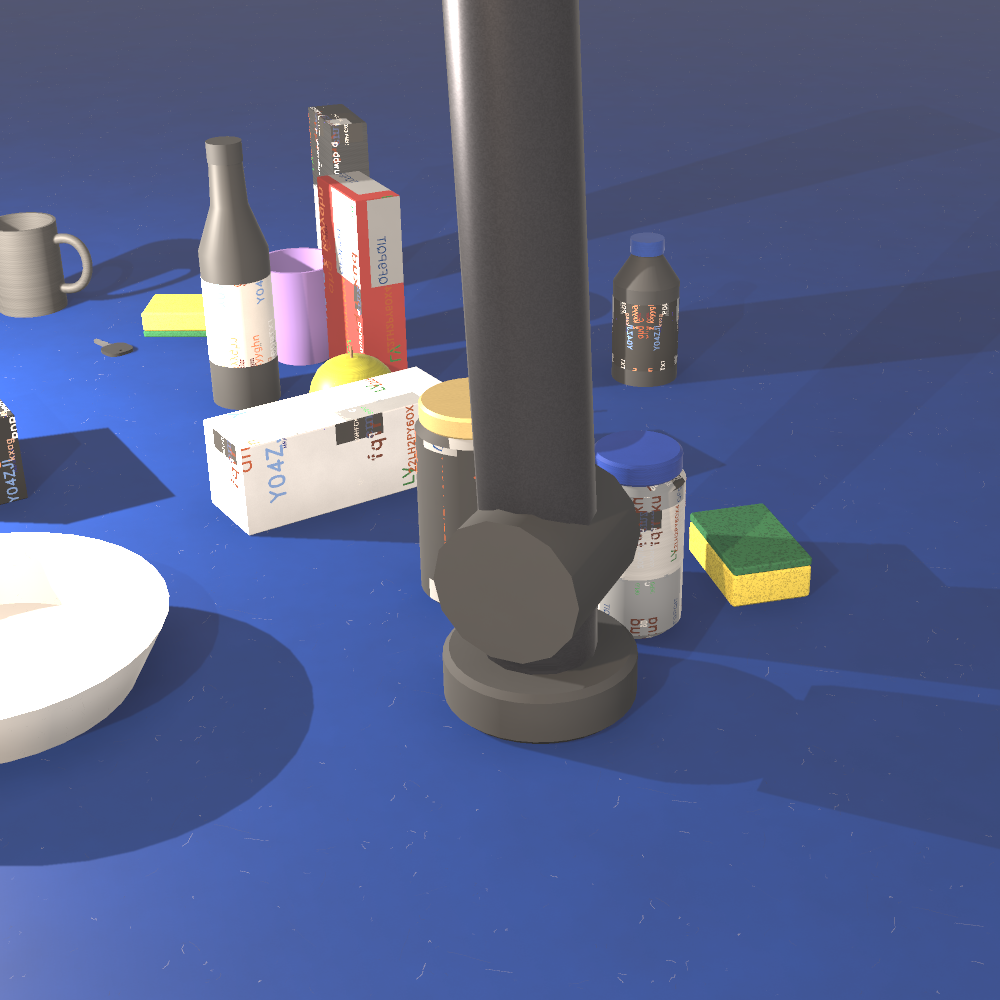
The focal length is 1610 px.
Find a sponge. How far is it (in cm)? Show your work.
Pixel: (749, 554)
Opposite edges: (698, 561), (802, 547)
Size in pixels = √((802 − 698)² + (561 − 547)²) = 105 px
Real size ≈ 7.6 cm
Distance from the camera = focal length × real size ÷ size in pixels = 1610 × 7.6 ÷ 105 = 116.5 cm
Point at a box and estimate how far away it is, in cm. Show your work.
Pixel: (363, 268)
Opposite edges: (357, 171), (369, 355)
Size in pixels = √((369 − 357)² + (355 − 171)²) = 184 px
Real size ≈ 16.0 cm
Distance from the camera = focal length × real size ÷ size in pixels = 1610 × 16.0 ÷ 184 = 140.0 cm
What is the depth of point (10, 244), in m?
1.61
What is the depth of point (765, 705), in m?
0.99
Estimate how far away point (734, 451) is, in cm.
132.5
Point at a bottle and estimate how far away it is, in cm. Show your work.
Pixel: (645, 315)
Opposite edges: (643, 386), (648, 233)
Size in pixels = √((648 − 643)² + (386 − 233)²) = 153 px
Real size ≈ 13.6 cm
Distance from the camera = focal length × real size ÷ size in pixels = 1610 × 13.6 ÷ 153 = 143.1 cm
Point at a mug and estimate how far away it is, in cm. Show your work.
Pixel: (36, 265)
Opposite edges: (46, 213), (46, 314)
Size in pixels = 314 − 213 = 101 px
Real size ≈ 10.6 cm
Distance from the camera = focal length × real size ÷ size in pixels = 1610 × 10.6 ÷ 101 = 169.0 cm
